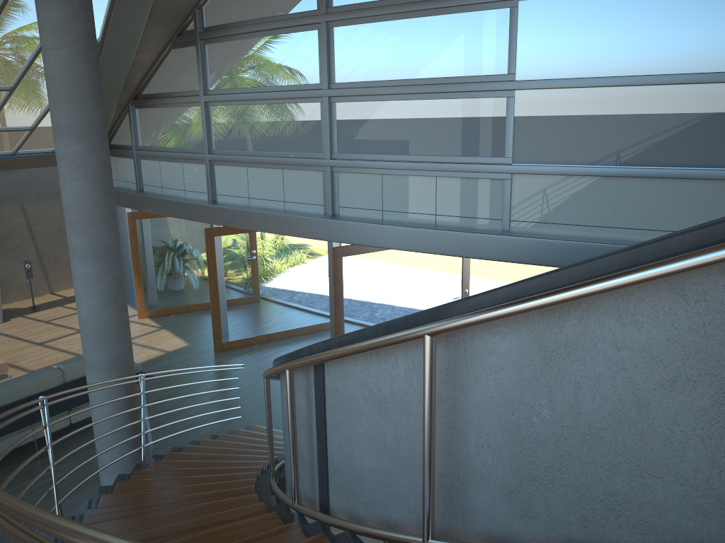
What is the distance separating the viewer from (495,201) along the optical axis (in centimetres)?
709

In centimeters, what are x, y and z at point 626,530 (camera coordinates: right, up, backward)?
(68, -67, -162)

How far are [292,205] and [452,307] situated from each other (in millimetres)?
7157

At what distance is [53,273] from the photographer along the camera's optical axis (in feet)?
43.6

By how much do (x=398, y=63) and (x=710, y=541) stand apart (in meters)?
6.67

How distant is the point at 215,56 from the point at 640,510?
29.6 ft

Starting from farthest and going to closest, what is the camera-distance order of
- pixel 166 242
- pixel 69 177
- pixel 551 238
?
pixel 166 242
pixel 551 238
pixel 69 177

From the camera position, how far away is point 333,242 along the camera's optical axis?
8490mm

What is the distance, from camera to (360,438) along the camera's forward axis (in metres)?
2.51

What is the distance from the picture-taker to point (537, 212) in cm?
688

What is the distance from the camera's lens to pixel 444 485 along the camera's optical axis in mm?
2100

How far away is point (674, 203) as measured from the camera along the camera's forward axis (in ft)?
20.3

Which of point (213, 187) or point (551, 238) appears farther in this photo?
point (213, 187)

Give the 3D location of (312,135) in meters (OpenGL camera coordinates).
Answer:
(-0.66, 1.81, -8.36)

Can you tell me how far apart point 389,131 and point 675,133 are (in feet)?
10.4

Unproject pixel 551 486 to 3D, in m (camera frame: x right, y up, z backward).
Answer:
(0.53, -0.60, -1.76)

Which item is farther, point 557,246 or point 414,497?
point 557,246

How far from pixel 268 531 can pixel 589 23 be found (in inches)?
223

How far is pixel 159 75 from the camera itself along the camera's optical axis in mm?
10389

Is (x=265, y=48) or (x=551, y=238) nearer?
(x=551, y=238)

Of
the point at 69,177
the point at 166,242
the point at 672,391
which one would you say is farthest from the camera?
the point at 166,242

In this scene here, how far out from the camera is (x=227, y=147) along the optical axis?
9487mm

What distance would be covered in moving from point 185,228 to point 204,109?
2693mm
